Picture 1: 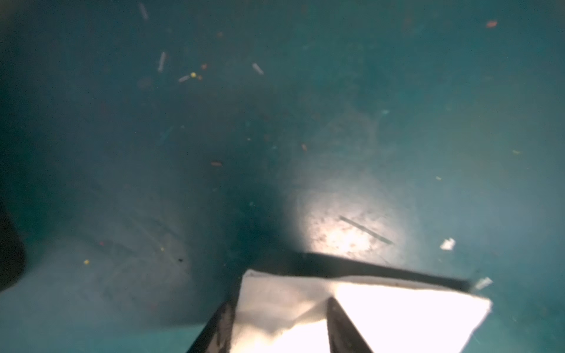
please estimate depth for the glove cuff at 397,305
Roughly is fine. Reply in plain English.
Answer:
Close to 95 millimetres.
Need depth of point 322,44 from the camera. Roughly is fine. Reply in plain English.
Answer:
That's 66 millimetres.
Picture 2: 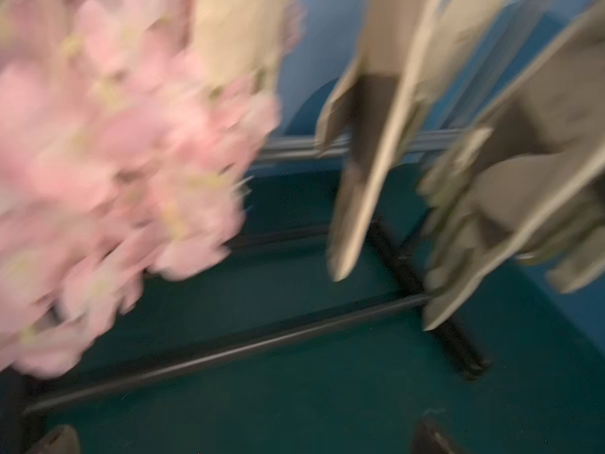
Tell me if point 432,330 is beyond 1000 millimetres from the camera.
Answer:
No.
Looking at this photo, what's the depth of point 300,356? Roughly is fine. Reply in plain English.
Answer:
Approximately 442 millimetres.
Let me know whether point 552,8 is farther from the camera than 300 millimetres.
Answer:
Yes.
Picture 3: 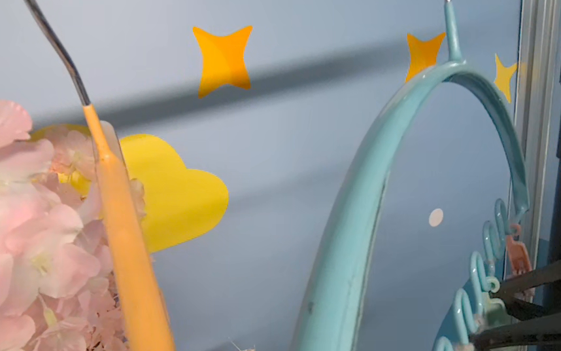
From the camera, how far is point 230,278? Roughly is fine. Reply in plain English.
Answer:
It's about 481 millimetres away.
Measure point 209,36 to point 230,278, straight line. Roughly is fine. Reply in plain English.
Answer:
I get 225 millimetres.
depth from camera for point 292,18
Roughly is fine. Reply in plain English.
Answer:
About 473 millimetres.
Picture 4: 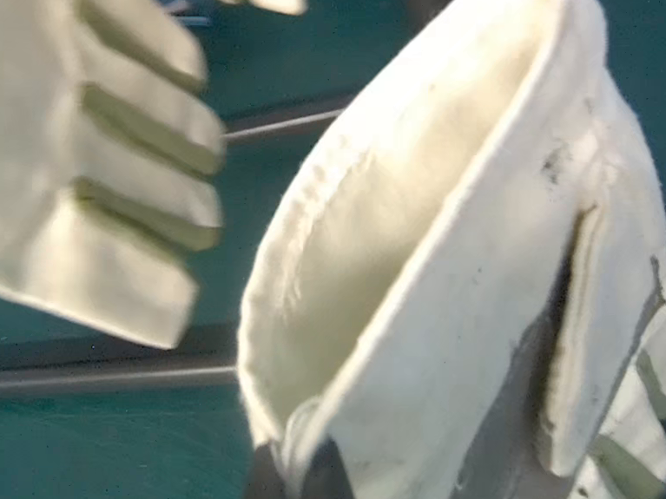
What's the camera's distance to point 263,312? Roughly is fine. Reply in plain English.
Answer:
It's about 120 millimetres away.
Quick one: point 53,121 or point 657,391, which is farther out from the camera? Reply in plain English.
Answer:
I think point 657,391.
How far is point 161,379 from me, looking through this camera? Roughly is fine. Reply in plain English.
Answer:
Approximately 392 millimetres.
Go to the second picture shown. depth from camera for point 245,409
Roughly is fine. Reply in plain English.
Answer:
Close to 375 millimetres.
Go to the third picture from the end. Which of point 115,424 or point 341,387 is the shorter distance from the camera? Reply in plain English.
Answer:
Going with point 115,424.
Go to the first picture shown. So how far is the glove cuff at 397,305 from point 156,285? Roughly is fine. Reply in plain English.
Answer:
Somewhere around 110 millimetres.
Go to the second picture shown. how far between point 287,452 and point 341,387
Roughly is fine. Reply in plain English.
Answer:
Just about 105 millimetres.
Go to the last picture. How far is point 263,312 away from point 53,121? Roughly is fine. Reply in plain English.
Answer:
Estimated: 122 millimetres.
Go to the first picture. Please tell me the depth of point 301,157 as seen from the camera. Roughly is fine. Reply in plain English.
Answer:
Close to 75 millimetres.
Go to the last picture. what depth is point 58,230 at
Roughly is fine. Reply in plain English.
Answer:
Approximately 192 millimetres.
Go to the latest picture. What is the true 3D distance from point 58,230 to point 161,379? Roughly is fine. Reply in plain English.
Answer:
roughly 218 millimetres
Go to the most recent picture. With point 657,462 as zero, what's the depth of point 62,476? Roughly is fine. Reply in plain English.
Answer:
Approximately 99 millimetres.
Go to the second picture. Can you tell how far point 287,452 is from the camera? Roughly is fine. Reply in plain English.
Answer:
Approximately 364 millimetres.
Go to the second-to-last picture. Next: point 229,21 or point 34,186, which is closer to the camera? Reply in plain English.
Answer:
The nearer one is point 34,186.
